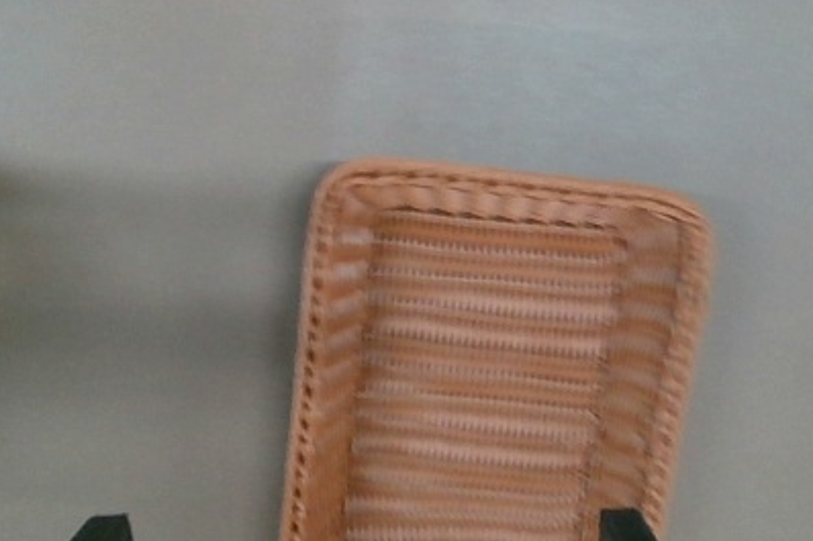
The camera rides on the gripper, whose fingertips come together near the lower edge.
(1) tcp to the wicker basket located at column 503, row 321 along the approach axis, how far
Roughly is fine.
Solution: I'd say 38 centimetres.
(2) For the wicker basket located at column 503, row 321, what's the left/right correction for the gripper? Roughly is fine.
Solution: Should be 7 centimetres to the right.
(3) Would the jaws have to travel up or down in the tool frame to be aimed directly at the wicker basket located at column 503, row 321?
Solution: The gripper should go down.
